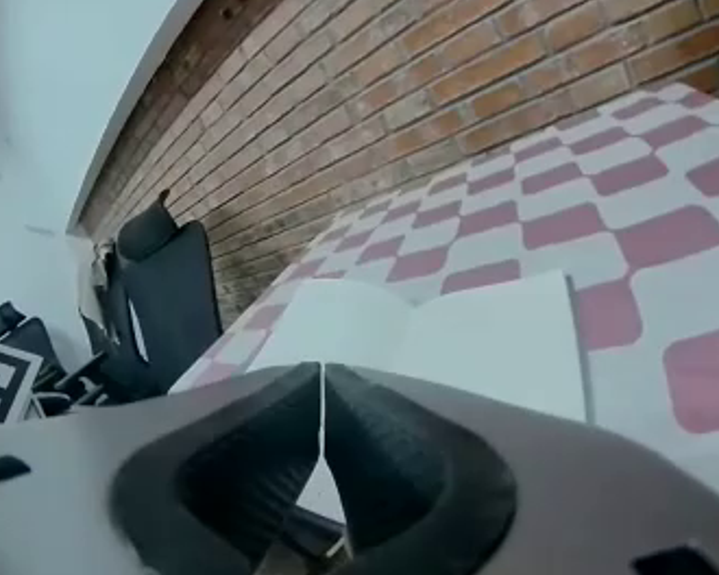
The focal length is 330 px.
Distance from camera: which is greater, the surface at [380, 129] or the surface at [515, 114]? the surface at [380, 129]
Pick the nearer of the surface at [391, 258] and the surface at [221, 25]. the surface at [391, 258]
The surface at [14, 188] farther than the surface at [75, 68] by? approximately 88.6 centimeters
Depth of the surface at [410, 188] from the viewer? approximately 71.8 centimeters
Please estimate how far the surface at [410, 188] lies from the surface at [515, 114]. approximately 27.2 centimeters
